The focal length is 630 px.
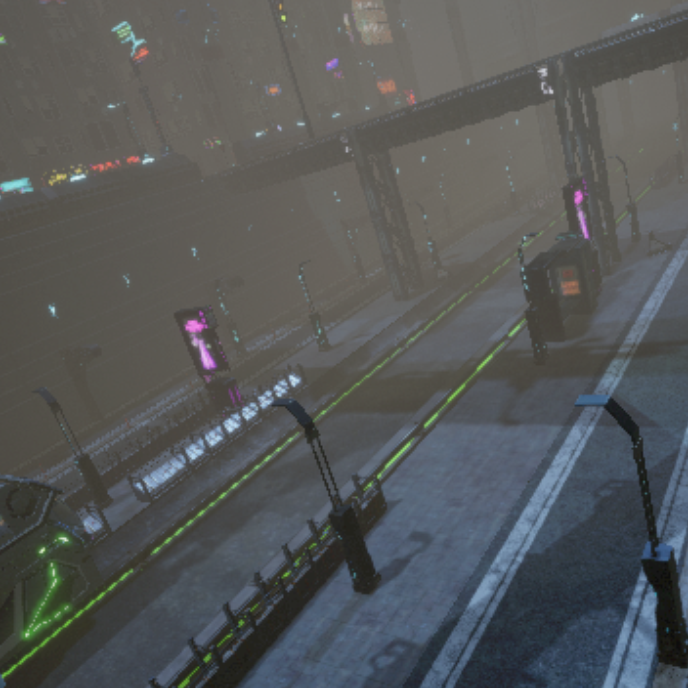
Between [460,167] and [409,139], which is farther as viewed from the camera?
[460,167]

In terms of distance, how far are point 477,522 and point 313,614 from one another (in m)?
5.29

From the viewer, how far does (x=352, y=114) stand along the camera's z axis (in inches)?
2532

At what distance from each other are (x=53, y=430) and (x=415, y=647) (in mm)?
30407

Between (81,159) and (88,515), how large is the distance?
121 ft

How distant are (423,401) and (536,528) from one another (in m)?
13.3

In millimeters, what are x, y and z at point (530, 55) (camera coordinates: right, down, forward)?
(22385, -34278, 75273)

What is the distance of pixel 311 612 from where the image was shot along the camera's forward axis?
1640 centimetres

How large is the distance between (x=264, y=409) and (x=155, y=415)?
9.05 metres

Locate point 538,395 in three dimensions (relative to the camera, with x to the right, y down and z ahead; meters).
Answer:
(7.63, 2.06, 24.18)

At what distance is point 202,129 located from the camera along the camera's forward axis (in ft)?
201

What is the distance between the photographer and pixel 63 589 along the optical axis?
20.1 meters

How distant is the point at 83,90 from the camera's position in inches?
2028

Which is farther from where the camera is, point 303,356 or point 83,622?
point 303,356

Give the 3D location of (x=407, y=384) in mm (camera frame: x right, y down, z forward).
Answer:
(3357, 2135, 32484)

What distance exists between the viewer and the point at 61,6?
50.6 m

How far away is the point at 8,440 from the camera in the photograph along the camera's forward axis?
3587 centimetres

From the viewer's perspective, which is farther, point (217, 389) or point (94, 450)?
point (94, 450)

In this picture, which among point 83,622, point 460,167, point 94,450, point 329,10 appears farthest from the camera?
point 460,167

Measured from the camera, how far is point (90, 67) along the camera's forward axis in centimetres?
5205

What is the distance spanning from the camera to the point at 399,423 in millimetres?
28324

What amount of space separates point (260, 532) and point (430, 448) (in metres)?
7.05

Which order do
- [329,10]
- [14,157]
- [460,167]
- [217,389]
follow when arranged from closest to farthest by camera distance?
[217,389], [14,157], [329,10], [460,167]
